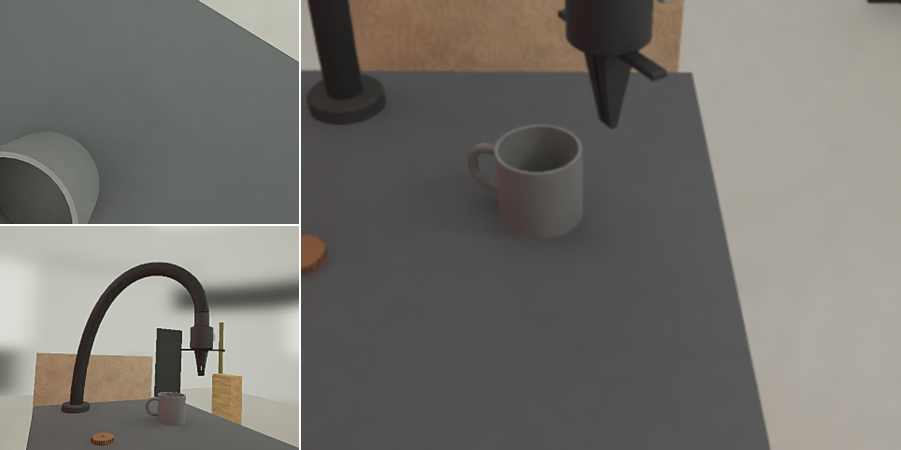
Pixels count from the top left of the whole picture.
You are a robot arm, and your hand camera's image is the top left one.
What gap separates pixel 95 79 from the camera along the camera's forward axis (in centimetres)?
24.2

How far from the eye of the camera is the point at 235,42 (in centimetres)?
24.1

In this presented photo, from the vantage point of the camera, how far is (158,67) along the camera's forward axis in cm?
24.2

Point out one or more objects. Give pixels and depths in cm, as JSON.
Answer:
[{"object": "mug", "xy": [18, 196], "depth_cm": 24.3}]

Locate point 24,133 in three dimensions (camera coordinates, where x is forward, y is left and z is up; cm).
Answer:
(24.4, 9.7, -1.6)

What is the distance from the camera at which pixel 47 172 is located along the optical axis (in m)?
0.17

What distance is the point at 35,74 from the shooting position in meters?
0.24

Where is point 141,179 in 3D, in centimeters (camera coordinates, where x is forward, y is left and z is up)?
(24.8, 0.7, -5.3)

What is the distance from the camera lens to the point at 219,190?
250mm

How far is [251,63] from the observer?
0.24 meters

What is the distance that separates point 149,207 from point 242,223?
7.3 centimetres

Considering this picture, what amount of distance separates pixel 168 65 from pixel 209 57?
0.106ft

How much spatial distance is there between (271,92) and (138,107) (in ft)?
0.34

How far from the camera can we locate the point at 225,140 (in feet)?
0.81
